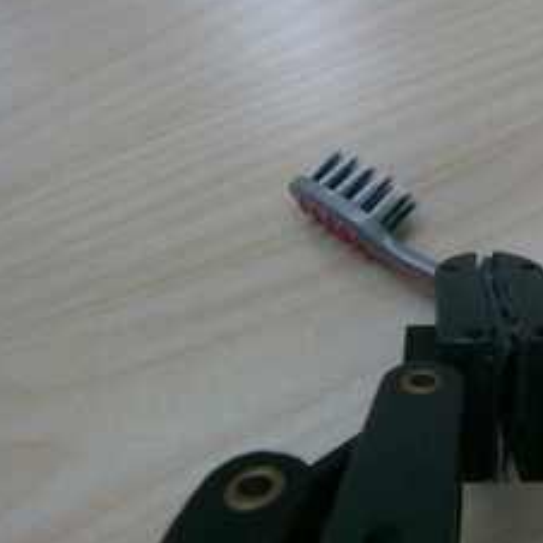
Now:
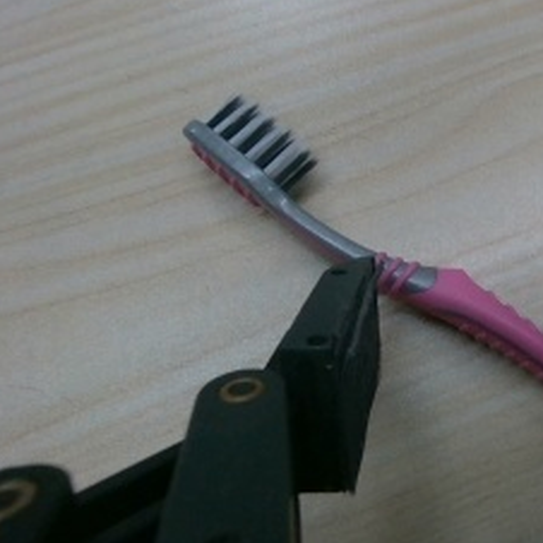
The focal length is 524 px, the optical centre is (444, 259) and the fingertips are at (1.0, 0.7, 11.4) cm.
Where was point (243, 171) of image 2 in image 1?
[350, 215]
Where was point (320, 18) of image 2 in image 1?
[403, 81]
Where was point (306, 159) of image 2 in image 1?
[406, 202]
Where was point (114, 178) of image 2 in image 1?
[225, 237]
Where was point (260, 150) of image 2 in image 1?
[364, 196]
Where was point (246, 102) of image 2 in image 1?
[345, 156]
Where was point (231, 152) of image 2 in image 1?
[338, 200]
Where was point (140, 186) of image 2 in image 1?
[250, 241]
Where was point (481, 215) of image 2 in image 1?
out of view
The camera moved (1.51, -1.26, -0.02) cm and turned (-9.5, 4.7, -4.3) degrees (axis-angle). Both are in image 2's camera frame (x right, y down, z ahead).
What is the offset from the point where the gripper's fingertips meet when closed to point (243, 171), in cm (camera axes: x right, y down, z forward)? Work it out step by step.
Same point in image 1: (350, 215)
Lens distortion: small
With the camera's turn undone = (350, 215) rotated by (9.5, -4.7, 4.3) degrees = (308, 115)
Shift in x = 308 - 243 = 65 px
Pixels from centre = 308 - 444 = -136 px
Depth = (focal length * move right - pixels from centre * move ahead) / shift = (524 * 1.51 - (-136) * (-0.02)) / 65 = (791.24 - 2.72) / 65 = 788.52 / 65 = 12.1 cm
Right of the camera = (x - centre x) * depth / focal length = (243 - 444) * 12.1 / 524 = -4.6 cm
Down from the camera = (y - centre y) * depth / focal length = (171 - 259) * 12.1 / 524 = -2.0 cm
From the fingertips = (right, down, depth) - fingertips = (-4.6, -2.0, 12.1) - (1.0, 0.7, 11.4) = (-5.6, -2.7, 0.7) cm
Between the fingers? no
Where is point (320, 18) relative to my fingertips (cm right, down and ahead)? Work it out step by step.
Same point in image 1: (403, 81)
Lens distortion: small
With the camera's turn undone = (403, 81) rotated by (9.5, -4.7, 4.3) degrees = (373, -29)
Shift in x = 373 - 320 = 53 px
Pixels from centre = 373 - 444 = -71 px
Depth = (focal length * move right - pixels from centre * move ahead) / shift = (524 * 1.51 - (-71) * (-0.02)) / 53 = (791.24 - 1.42) / 53 = 789.82 / 53 = 14.9 cm
Right of the camera = (x - centre x) * depth / focal length = (320 - 444) * 14.9 / 524 = -3.5 cm
Down from the camera = (y - centre y) * depth / focal length = (18 - 259) * 14.9 / 524 = -6.9 cm
From the fingertips = (right, down, depth) - fingertips = (-3.5, -6.9, 14.9) - (1.0, 0.7, 11.4) = (-4.5, -7.6, 3.5) cm
Between the fingers? no
